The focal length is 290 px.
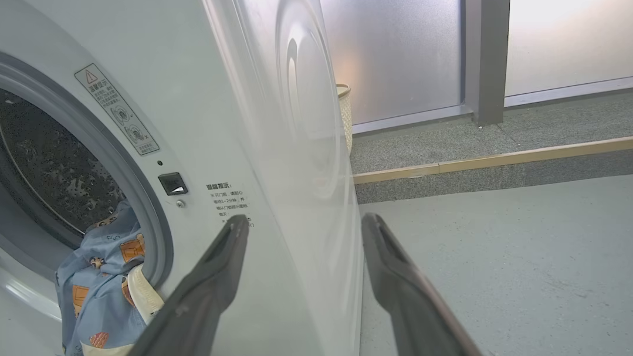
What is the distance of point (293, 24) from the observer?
343mm

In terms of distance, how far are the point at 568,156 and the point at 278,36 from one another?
36.84 inches

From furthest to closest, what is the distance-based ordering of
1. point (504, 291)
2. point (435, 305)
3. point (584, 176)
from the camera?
1. point (584, 176)
2. point (504, 291)
3. point (435, 305)

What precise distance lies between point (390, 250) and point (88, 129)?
28.7cm

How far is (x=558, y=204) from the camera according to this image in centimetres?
79.8

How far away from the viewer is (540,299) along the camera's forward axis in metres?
0.584

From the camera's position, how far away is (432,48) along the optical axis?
1.043 m

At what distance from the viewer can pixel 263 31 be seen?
0.254 m

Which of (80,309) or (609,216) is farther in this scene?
(609,216)

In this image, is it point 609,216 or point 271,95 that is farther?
point 609,216

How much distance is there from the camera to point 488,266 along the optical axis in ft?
2.234

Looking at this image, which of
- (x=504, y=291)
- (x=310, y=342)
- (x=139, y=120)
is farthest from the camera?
(x=504, y=291)

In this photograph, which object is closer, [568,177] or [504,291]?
[504,291]

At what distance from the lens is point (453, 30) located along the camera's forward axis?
1.008 metres

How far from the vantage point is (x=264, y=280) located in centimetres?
28.7

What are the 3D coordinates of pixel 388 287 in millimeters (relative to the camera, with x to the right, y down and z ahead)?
(21, 32, 85)

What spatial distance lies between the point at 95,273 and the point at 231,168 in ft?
1.058

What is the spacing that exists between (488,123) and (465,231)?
47.7 cm

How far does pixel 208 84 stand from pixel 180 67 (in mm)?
21

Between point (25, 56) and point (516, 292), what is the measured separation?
840 mm

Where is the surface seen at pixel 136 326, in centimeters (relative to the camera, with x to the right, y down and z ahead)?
(-22.2, 18.5, 34.2)

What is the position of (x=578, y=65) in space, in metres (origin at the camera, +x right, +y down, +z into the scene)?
(0.913, -0.391, 1.005)

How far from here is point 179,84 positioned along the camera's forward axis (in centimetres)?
19.8
